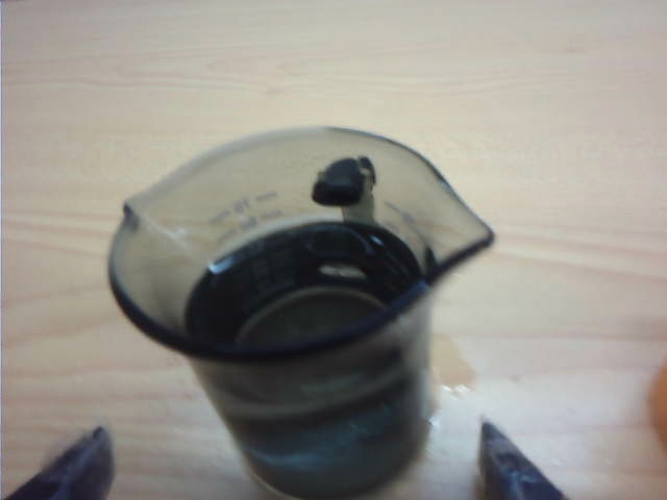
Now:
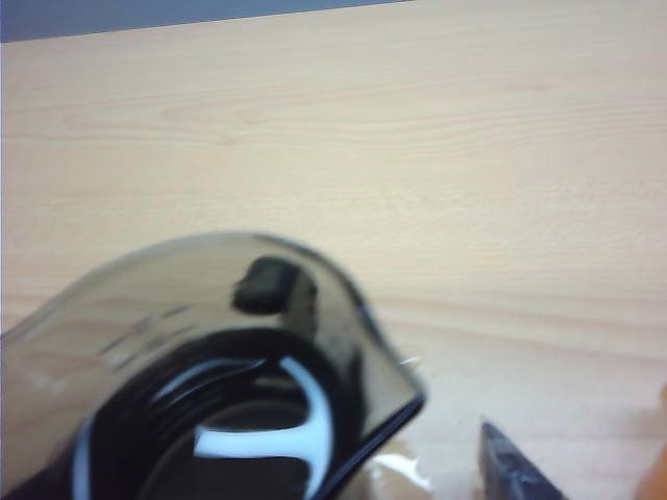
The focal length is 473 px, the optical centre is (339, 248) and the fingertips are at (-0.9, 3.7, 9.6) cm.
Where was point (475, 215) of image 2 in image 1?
[510, 159]
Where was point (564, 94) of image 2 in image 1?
[596, 57]
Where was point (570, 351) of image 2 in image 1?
[597, 272]
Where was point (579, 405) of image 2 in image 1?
[603, 313]
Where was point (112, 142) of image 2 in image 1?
[162, 88]
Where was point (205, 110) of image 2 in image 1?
[249, 63]
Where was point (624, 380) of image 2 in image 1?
[645, 296]
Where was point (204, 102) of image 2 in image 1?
[247, 56]
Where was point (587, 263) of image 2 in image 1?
[615, 201]
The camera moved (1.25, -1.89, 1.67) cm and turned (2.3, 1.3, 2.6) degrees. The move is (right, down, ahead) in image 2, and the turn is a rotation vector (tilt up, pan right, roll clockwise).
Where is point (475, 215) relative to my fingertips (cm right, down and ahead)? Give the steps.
In image 1: (510, 159)
Lens distortion: small
Without the rotation = (510, 159) rotated by (-2.3, -1.3, -2.6) degrees = (493, 172)
Disparity in y = 172 - 215 = -43 px
Pixels from centre = 172 - 248 = -76 px
Depth = (focal length * move down - pixels from centre * move ahead) / disparity = (473 * (-1.89) - (-76) * 1.67) / (-43) = (-893.97 - (-126.92)) / (-43) = -767.05 / (-43) = 17.8 cm
Right of the camera = (x - centre x) * depth / focal length = (475 - 339) * 17.8 / 473 = 5.1 cm
Down from the camera = (y - centre y) * depth / focal length = (215 - 248) * 17.8 / 473 = -1.2 cm
From the fingertips = (right, down, depth) - fingertips = (5.1, -1.2, 17.8) - (-0.9, 3.7, 9.6) = (6.0, -4.9, 8.2) cm
Between the fingers? no
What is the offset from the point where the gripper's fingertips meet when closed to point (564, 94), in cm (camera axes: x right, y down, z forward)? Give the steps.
In image 1: (596, 57)
Lens distortion: small
Without the rotation = (596, 57) rotated by (-2.3, -1.3, -2.6) degrees = (570, 70)
Disparity in y = 70 - 94 = -24 px
Pixels from centre = 70 - 248 = -178 px
Depth = (focal length * move down - pixels from centre * move ahead) / disparity = (473 * (-1.89) - (-178) * 1.67) / (-24) = (-893.97 - (-297.26)) / (-24) = -596.71 / (-24) = 24.9 cm
Right of the camera = (x - centre x) * depth / focal length = (564 - 339) * 24.9 / 473 = 11.8 cm
Down from the camera = (y - centre y) * depth / focal length = (94 - 248) * 24.9 / 473 = -8.1 cm
From the fingertips = (right, down, depth) - fingertips = (11.8, -8.1, 24.9) - (-0.9, 3.7, 9.6) = (12.7, -11.8, 15.3) cm
Between the fingers? no
